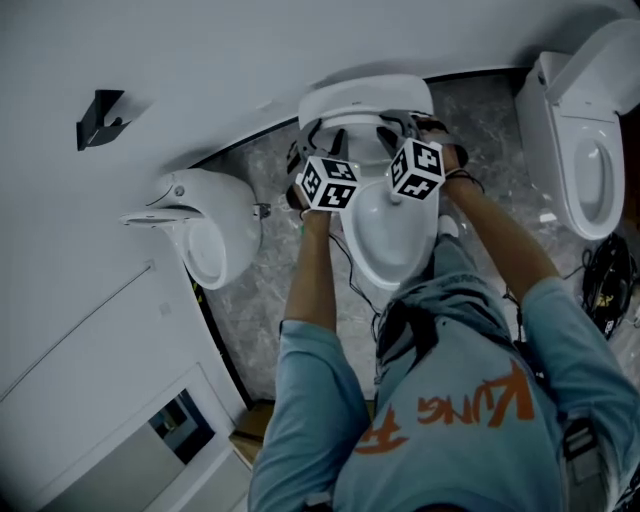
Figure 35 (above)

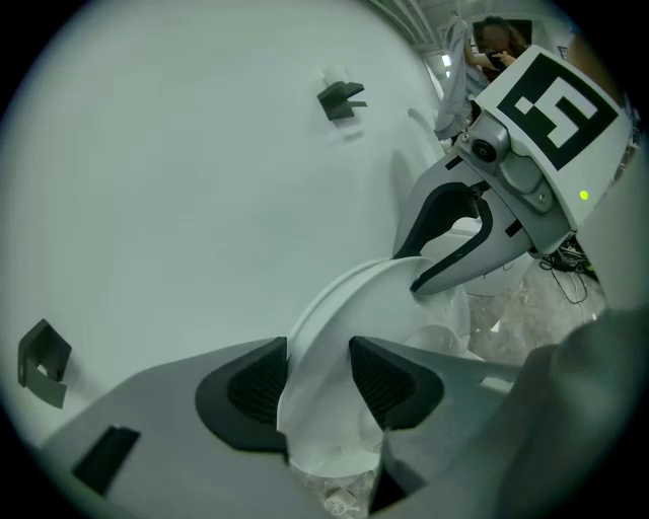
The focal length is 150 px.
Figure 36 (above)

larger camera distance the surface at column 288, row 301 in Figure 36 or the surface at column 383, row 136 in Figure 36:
the surface at column 383, row 136 in Figure 36
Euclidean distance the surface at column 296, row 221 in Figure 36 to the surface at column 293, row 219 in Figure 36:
0.4 in
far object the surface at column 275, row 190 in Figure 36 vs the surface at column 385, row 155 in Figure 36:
the surface at column 385, row 155 in Figure 36
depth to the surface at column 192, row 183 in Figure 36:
9.1 in
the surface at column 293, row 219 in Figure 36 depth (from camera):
15.9 in
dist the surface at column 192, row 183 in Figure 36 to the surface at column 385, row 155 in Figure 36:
30.8 in
